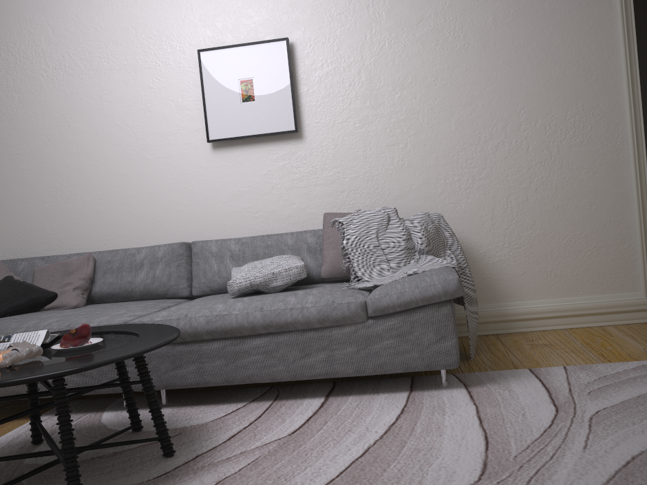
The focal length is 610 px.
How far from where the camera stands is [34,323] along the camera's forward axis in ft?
9.74

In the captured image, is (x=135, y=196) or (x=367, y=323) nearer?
(x=367, y=323)

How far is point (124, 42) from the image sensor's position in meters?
3.95

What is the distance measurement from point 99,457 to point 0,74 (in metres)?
2.93

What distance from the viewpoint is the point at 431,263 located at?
307 centimetres

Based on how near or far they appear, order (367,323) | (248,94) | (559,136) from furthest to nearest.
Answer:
1. (248,94)
2. (559,136)
3. (367,323)

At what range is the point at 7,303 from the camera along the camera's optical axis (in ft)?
10.7

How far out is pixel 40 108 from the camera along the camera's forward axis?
4.07m

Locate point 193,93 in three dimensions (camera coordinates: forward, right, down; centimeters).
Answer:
(389, -82, -94)

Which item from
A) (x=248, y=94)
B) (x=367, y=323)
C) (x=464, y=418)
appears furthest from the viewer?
(x=248, y=94)

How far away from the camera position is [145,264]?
11.8ft

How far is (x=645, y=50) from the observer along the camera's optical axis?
6.50 metres

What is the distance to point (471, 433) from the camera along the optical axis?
6.82 ft

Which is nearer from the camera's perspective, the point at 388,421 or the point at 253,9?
the point at 388,421

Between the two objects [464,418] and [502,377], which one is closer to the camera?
[464,418]

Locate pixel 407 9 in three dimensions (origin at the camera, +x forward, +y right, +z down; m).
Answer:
(3.64, 0.50, -1.40)

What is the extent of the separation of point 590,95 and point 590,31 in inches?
14.7

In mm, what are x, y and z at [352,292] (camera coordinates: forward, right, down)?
(2814, 133, 229)

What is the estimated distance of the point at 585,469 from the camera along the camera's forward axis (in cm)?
170

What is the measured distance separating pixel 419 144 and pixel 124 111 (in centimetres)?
190

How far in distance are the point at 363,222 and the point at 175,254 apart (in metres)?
1.13

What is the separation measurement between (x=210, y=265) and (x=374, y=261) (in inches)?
39.0

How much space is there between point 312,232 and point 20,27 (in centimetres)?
239
